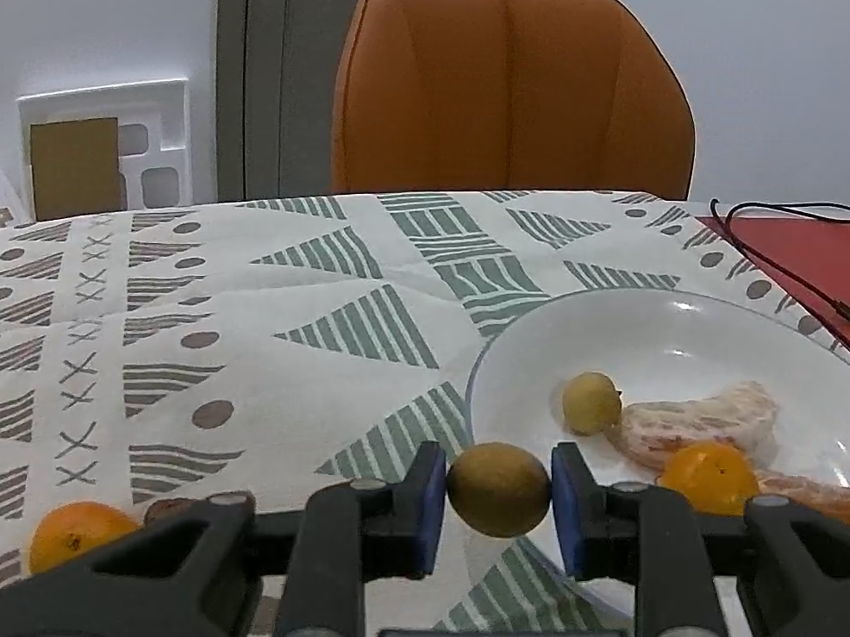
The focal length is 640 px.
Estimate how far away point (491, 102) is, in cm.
74.0
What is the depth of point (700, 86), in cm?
119.0
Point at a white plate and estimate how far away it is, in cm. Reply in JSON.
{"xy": [659, 342], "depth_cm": 31.7}
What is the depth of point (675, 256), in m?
0.442
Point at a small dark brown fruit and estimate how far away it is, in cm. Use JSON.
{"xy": [496, 483], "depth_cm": 13.0}
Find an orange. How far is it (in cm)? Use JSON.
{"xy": [79, 526], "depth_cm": 15.9}
